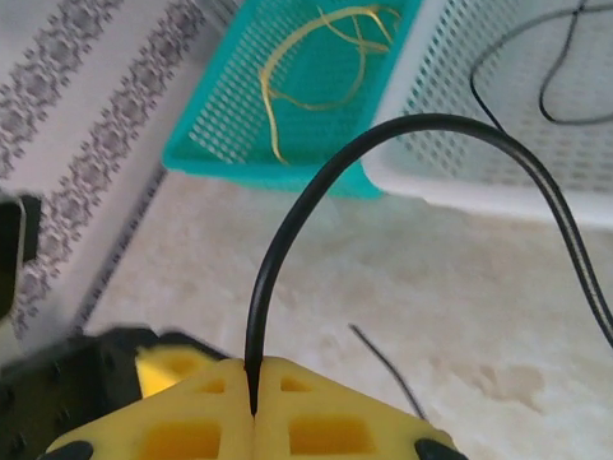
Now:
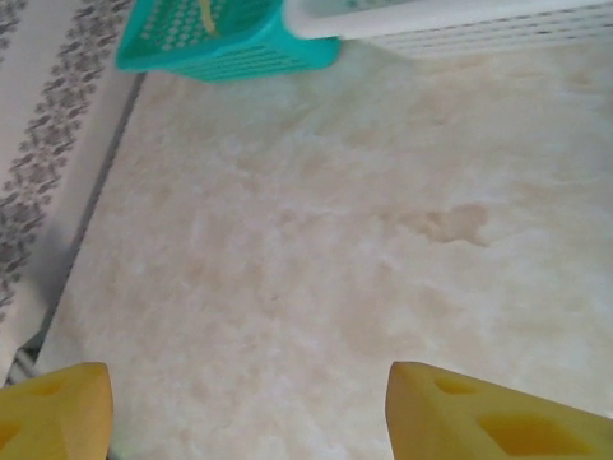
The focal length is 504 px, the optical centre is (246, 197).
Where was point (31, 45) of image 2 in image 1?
[67, 120]
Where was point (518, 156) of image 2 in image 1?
[573, 327]
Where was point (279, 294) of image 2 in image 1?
hidden
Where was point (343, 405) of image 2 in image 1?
out of view
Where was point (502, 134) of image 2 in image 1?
[557, 303]
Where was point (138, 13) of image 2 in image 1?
[188, 113]
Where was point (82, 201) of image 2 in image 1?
[88, 278]
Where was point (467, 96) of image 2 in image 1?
[520, 258]
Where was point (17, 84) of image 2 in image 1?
[47, 156]
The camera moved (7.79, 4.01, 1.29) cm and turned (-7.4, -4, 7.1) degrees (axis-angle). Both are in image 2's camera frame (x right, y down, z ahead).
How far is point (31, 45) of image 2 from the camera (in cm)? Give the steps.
Same point in image 1: (67, 120)
Lens distortion: small
Without the rotation = (67, 120) rotated by (7.4, 4, -7.1) degrees = (90, 75)
Shift in x = 90 − 31 = 59 px
Pixels from centre = 90 − 246 = -156 px
Depth = (focal length × move right − pixels from centre × move ahead) / shift = (504 × 7.79 − (-156) × 1.29) / 59 = (3926.16 − (-201.24)) / 59 = 4127.4 / 59 = 70.0 cm
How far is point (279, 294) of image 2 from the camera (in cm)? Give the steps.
Same point in image 1: hidden, so can't triangulate
Depth by eye ≈ 40.2 cm
